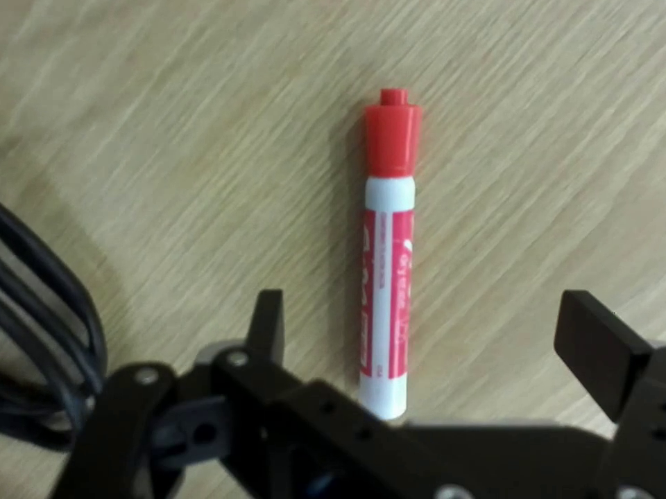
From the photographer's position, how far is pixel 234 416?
114 millimetres

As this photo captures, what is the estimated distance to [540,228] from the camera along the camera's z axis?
0.627 ft

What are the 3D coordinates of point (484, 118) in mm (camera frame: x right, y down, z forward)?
(52, -45, 176)

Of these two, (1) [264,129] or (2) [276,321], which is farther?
(1) [264,129]

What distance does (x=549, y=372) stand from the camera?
0.21 m

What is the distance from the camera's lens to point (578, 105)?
0.18m

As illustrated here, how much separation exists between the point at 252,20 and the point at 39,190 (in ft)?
0.29

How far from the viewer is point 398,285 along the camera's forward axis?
178 mm

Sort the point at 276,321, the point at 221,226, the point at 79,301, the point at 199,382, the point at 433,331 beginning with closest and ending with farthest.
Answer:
the point at 199,382
the point at 276,321
the point at 79,301
the point at 221,226
the point at 433,331

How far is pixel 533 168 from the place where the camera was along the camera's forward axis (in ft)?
0.60

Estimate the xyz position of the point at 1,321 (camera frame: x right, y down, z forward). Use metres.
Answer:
(-0.089, 0.019, 0.135)

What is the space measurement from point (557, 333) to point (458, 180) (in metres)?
0.06

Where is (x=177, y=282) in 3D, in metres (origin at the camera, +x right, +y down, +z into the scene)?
(-0.056, 0.012, 0.182)

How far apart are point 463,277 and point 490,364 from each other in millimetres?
41

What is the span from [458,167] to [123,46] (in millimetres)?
117

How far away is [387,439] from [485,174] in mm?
123

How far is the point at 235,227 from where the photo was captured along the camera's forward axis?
0.18 m

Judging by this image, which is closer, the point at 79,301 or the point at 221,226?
the point at 79,301

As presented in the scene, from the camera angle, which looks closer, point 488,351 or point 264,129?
point 264,129

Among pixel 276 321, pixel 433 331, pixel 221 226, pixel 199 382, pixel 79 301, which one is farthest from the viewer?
pixel 433 331

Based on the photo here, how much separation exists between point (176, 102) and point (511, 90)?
0.11m

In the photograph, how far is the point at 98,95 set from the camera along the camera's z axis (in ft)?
0.53

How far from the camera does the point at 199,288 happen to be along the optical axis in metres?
0.18
